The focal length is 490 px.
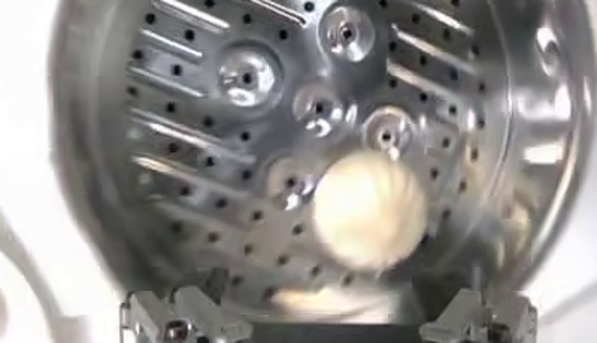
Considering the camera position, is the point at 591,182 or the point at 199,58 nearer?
the point at 199,58

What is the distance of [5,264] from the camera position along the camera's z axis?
0.426 meters

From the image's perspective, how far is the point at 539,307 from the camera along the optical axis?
56.3cm

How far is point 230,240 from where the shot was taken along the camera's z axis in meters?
0.328

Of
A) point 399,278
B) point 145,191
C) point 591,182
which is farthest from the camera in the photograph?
point 591,182

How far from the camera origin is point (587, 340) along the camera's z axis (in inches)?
23.08

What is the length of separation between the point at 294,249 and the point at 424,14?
184 mm

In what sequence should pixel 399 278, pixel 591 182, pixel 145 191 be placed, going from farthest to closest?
pixel 591 182 > pixel 399 278 > pixel 145 191

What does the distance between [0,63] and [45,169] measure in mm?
99

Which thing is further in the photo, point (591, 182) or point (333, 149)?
point (591, 182)

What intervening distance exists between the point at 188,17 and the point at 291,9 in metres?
0.068

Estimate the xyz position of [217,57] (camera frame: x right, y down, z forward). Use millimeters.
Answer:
(-53, -75, 318)

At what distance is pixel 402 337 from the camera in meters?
0.159

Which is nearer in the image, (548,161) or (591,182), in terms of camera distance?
(548,161)

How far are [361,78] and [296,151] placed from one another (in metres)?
0.067

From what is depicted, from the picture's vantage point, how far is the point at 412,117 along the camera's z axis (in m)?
0.339

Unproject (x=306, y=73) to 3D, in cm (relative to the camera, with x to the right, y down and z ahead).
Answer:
(0.5, -6.6, 32.9)

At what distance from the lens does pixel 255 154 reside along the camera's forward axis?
0.328 m

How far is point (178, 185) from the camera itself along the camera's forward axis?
317 mm

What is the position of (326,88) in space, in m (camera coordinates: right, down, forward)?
(0.019, -0.056, 0.331)

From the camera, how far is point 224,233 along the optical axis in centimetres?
32.6

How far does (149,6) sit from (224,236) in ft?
0.506
